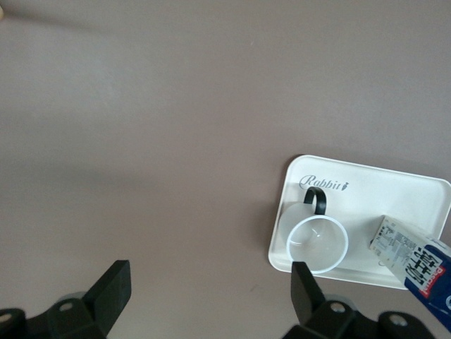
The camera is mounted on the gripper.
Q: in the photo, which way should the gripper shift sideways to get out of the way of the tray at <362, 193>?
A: left
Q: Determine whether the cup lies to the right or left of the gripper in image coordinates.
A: right
